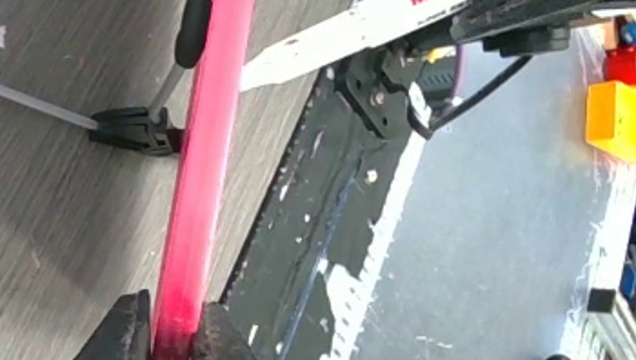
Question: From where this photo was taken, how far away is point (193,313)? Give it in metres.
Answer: 0.122 m

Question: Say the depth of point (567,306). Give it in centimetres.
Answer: 87.9 cm

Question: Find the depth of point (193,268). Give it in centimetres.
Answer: 11.9 cm

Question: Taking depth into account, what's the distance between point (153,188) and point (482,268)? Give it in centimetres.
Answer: 39.1 cm

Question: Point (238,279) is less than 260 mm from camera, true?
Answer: no

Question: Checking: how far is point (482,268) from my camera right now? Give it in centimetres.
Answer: 72.0 cm

